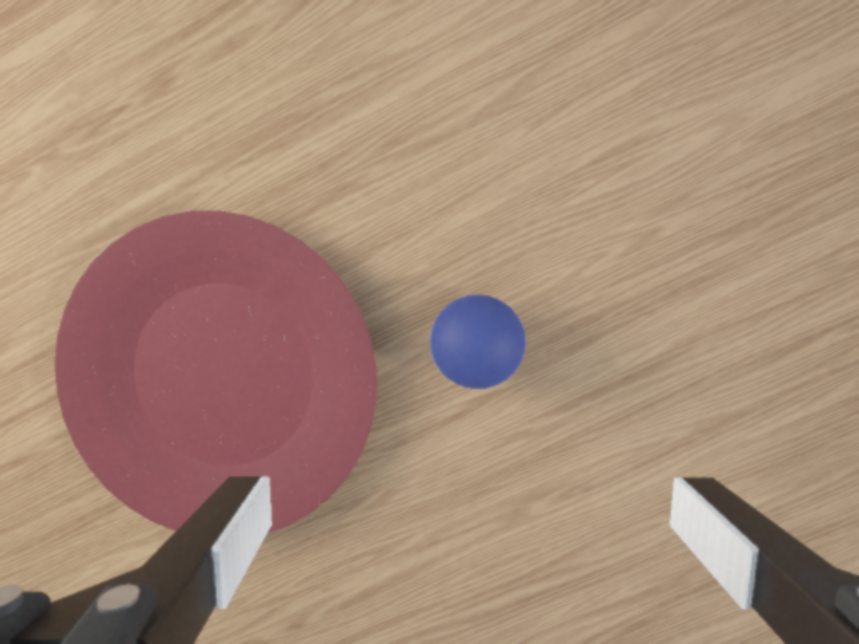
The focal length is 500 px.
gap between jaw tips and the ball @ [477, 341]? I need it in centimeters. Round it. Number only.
21

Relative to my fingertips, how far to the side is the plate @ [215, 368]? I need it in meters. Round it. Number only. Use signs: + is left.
+0.18

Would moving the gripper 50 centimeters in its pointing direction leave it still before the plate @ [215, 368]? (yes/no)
No.

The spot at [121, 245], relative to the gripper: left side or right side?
left

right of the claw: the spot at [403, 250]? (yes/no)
No.

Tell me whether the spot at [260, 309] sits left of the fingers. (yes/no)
Yes.

